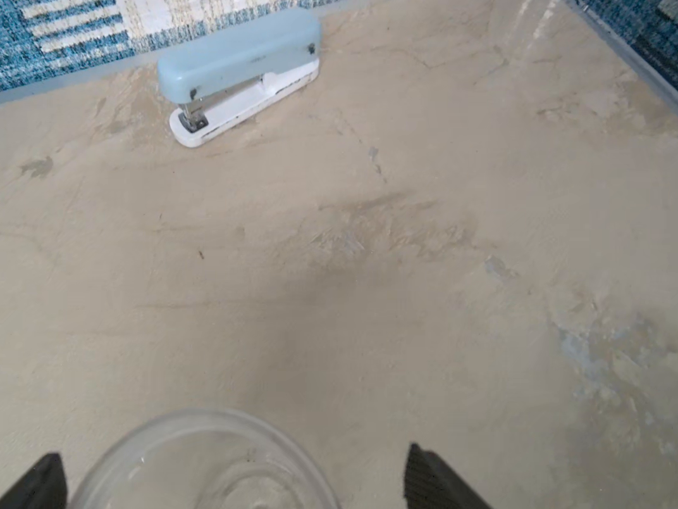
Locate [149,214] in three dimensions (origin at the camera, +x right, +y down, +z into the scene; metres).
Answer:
(-0.114, -0.023, 0.237)

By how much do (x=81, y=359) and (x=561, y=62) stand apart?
1.087ft

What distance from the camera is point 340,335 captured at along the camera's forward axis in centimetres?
21.4

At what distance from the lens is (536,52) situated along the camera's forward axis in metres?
0.312

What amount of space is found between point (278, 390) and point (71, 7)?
0.996ft

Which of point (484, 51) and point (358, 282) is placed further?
point (484, 51)

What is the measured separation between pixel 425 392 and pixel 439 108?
0.547 ft

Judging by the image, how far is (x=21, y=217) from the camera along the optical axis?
228 millimetres

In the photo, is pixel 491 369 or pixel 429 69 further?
pixel 429 69

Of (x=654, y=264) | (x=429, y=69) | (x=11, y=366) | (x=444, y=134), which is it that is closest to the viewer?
(x=11, y=366)

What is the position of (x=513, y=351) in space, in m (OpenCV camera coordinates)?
(0.075, 0.040, 0.218)

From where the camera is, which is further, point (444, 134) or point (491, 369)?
point (444, 134)

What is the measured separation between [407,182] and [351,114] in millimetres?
60

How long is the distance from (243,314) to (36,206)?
6.03 inches

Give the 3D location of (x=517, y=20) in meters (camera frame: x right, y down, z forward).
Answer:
(0.117, -0.151, 0.327)

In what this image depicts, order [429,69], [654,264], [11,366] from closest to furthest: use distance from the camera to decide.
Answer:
[11,366] < [654,264] < [429,69]

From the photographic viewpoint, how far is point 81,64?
317mm

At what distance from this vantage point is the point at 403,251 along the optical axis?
0.238 meters

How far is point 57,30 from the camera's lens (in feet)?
0.949

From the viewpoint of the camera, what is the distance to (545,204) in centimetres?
25.8

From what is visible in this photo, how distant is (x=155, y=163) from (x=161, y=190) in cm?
2.2

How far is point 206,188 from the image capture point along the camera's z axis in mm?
249

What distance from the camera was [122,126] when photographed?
26.8 cm
